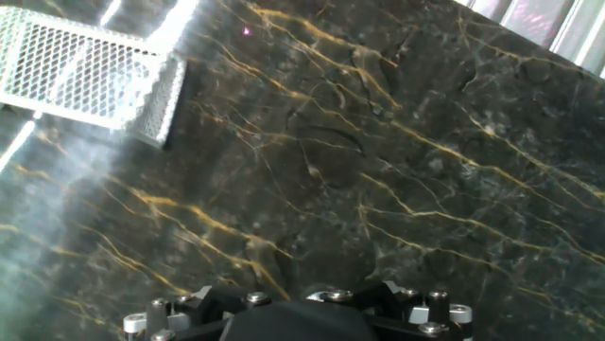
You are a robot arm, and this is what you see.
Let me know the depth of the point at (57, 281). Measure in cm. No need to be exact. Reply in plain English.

The point at (57, 281) sits 27 cm from the camera.

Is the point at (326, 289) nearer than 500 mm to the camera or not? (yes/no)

yes

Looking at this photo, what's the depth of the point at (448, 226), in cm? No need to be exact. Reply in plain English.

The point at (448, 226) appears at a camera distance of 28 cm.

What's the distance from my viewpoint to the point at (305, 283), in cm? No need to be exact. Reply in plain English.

From the lens, the point at (305, 283) is about 27 cm away.

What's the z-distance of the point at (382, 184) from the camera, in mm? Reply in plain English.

The range from the camera to the point at (382, 184) is 282 mm.

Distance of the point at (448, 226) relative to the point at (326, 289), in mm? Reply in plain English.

The distance separating the point at (326, 289) and the point at (448, 226) is roughly 89 mm.

